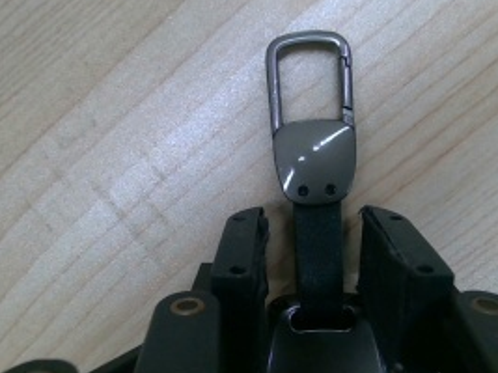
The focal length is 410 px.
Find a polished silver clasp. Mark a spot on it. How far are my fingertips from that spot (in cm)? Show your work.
Where the fingertips would meet: at (307, 245), depth ≈ 11.4 cm
Polished silver clasp: at (314, 150), depth ≈ 8.6 cm
Forward = object depth − fingertip depth = 8.6 − 11.4 = -2.8 cm
Right of the fingertips ≈ -0.1 cm
Down from the fingertips ≈ -2.2 cm
Total distance = √(forward² + right² + down²) = √((-2.8)² + (-0.1)² + (-2.2)²) = 3.6 cm
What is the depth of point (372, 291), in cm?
8.5
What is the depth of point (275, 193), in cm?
11.1
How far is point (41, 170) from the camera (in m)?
0.111
